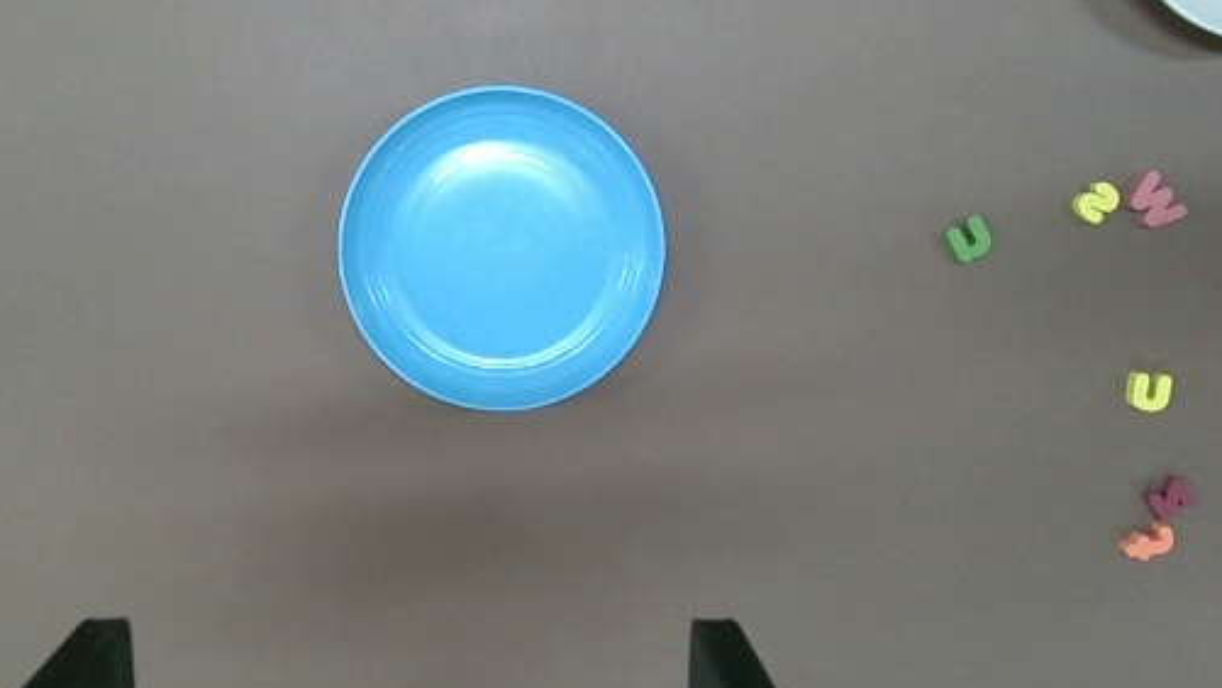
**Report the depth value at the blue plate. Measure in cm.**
59.2

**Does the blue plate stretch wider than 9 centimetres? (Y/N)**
Y

